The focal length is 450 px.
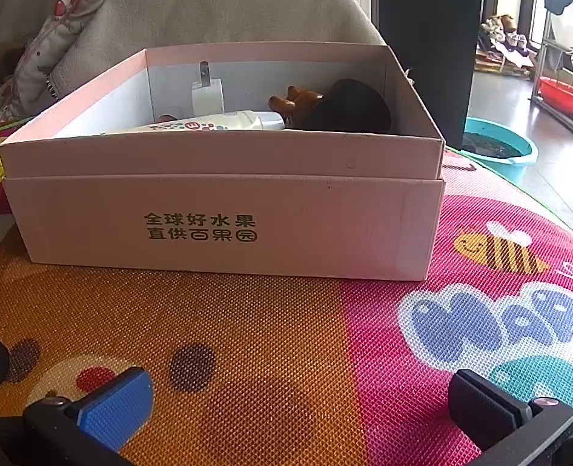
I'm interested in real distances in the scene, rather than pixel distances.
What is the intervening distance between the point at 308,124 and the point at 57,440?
24.2cm

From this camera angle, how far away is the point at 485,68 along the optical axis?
9.074 feet

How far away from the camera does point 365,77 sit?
0.328m

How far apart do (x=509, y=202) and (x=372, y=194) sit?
14.1 centimetres

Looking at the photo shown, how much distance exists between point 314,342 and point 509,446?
4.18 inches

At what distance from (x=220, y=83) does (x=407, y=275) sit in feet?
0.642

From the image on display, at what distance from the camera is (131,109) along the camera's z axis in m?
0.317

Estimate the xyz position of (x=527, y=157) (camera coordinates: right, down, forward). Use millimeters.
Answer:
(721, -240, 1217)

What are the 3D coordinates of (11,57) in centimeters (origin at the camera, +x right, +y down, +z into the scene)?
(-62.2, -40.8, 83.3)

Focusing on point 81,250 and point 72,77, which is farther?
point 72,77

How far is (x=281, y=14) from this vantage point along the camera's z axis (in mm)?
414

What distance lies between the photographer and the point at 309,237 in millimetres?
187

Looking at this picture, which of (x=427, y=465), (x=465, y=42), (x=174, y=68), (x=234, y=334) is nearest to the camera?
(x=427, y=465)

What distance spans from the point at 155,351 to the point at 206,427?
41 millimetres

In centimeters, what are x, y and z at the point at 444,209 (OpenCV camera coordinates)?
(8.9, -1.4, 24.5)

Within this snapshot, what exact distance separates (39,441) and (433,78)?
105.3 cm

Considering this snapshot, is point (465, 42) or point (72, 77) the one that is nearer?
point (72, 77)

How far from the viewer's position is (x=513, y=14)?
9.782 ft

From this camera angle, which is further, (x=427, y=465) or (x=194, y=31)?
(x=194, y=31)

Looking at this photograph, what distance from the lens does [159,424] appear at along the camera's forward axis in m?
0.139

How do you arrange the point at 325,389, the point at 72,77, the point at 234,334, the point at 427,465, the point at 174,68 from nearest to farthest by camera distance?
the point at 427,465, the point at 325,389, the point at 234,334, the point at 174,68, the point at 72,77

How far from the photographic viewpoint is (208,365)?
0.160m

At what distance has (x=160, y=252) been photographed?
19.8cm
